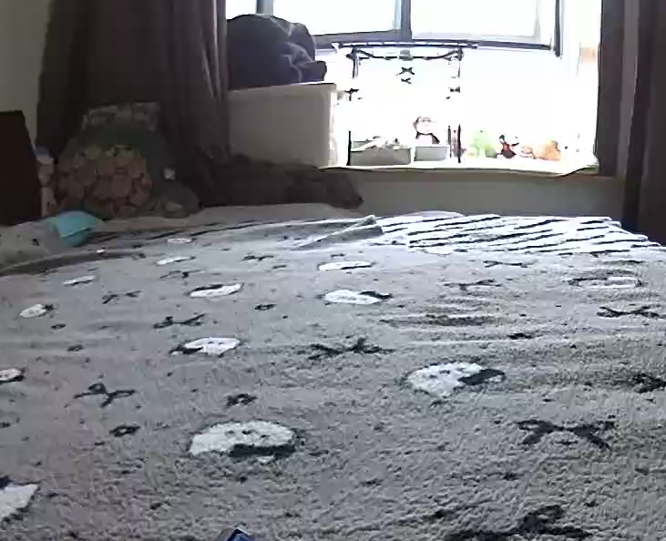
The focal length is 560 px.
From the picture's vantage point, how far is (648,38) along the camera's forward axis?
1.576 m

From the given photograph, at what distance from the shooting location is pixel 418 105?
244.6 cm

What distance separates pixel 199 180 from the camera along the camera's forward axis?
195.9cm

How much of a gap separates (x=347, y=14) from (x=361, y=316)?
86.79 inches

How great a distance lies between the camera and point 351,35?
2.513 m

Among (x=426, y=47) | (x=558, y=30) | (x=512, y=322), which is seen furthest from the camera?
(x=558, y=30)

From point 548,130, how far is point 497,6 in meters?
0.669

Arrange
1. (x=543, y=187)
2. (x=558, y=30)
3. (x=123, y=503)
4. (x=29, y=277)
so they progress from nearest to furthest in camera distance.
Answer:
1. (x=123, y=503)
2. (x=29, y=277)
3. (x=543, y=187)
4. (x=558, y=30)

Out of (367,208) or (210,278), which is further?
(367,208)

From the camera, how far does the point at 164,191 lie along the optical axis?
1.919 metres

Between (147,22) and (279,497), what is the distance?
1.987 metres

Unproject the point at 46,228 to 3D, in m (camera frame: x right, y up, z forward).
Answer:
(-0.852, 0.159, 1.506)

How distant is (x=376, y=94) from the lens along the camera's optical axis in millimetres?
2421

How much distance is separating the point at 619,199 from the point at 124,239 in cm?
161.0

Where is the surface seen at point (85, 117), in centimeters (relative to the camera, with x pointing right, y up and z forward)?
(-96.7, 60.8, 195.3)

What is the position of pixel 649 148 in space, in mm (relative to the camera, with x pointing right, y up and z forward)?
(1009, 448, 1629)

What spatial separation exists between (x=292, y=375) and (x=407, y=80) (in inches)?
82.98

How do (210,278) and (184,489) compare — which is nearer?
(184,489)

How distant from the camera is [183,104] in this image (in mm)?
1904

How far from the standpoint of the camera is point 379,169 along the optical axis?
1943 millimetres

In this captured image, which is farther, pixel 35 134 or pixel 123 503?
pixel 35 134

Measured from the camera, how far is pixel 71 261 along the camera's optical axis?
4.277 feet

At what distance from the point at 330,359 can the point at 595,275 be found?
488 millimetres
